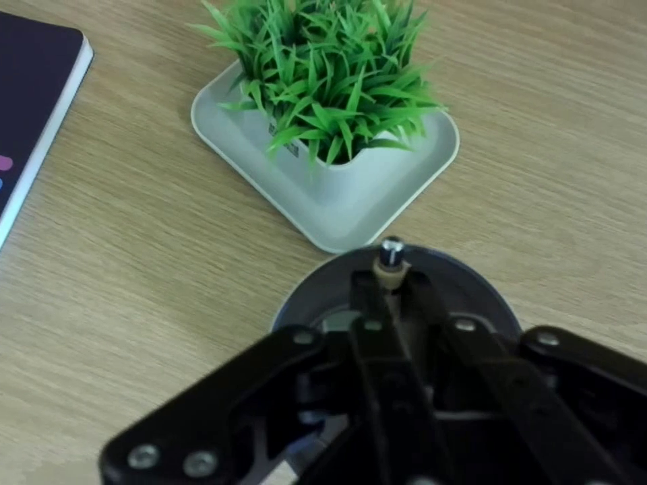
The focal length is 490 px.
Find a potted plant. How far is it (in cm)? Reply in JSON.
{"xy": [335, 96], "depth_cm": 22.1}
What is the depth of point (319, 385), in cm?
12.0
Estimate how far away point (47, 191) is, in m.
0.288
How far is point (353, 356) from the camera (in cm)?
11.3
